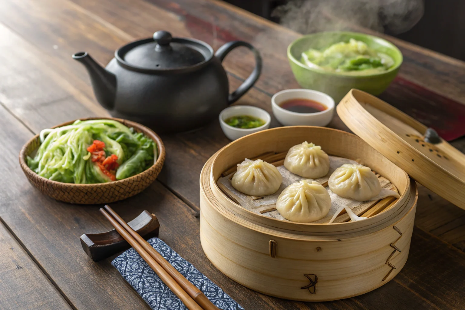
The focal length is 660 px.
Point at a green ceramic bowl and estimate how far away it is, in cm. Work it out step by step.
Pixel: (341, 78)
Edges: (289, 61), (398, 69)
Size in the image = √((398 − 289)² + (69 − 61)²) = 109 px
Real size ≈ 14.4 cm
Distance from the camera = focal length × real size ÷ size in the image = 660 × 14.4 ÷ 109 = 87.2 cm
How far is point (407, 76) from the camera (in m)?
0.976
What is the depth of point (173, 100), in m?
0.789
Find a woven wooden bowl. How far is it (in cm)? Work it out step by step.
Pixel: (100, 188)
Edges: (29, 179), (160, 169)
Size in the image = √((160 − 29)² + (179 − 169)²) = 131 px
Real size ≈ 13.9 cm
Distance from the camera = focal length × real size ÷ size in the image = 660 × 13.9 ÷ 131 = 70.0 cm
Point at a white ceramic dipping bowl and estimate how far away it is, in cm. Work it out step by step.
Pixel: (302, 117)
Edges: (271, 105), (334, 110)
Size in the image = √((334 − 271)² + (110 − 105)²) = 63 px
Real size ≈ 7.9 cm
Distance from the camera = focal length × real size ÷ size in the image = 660 × 7.9 ÷ 63 = 82.8 cm
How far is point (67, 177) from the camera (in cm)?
70.9
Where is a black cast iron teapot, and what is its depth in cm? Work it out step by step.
Pixel: (167, 81)
Edges: (92, 83), (258, 77)
Size in the image = √((258 − 92)² + (83 − 77)²) = 166 px
Real size ≈ 20.0 cm
Distance from the camera = focal length × real size ÷ size in the image = 660 × 20.0 ÷ 166 = 79.5 cm
